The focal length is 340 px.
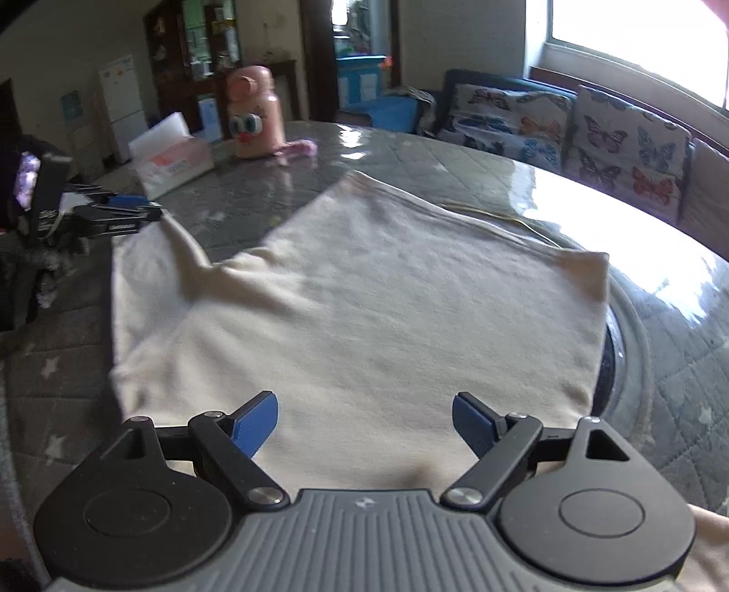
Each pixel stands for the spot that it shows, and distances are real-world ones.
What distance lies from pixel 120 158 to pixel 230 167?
14.079ft

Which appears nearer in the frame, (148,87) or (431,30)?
(431,30)

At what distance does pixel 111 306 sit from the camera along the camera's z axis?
25.4cm

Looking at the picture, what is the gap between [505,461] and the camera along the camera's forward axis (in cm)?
6.6

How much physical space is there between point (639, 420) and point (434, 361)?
14.6 centimetres

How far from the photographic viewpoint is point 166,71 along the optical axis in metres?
3.018

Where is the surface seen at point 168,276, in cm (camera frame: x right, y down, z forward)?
(-17.6, -3.5, 26.5)

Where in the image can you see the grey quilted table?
(674,364)

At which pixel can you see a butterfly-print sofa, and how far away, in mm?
(592, 131), 1136 mm

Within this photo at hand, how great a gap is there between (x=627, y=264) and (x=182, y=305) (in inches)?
16.25

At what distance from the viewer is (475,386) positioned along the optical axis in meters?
0.188

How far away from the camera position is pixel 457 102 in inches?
57.93

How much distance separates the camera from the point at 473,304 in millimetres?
234

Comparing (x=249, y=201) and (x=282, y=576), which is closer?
(x=282, y=576)

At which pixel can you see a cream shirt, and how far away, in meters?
(387, 292), 0.248 meters

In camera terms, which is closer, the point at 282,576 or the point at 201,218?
the point at 282,576

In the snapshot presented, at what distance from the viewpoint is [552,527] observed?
0.041 meters

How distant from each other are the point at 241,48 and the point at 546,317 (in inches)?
134.01

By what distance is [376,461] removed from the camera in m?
0.155

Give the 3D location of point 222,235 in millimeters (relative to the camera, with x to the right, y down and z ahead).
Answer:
(-147, -83, 319)
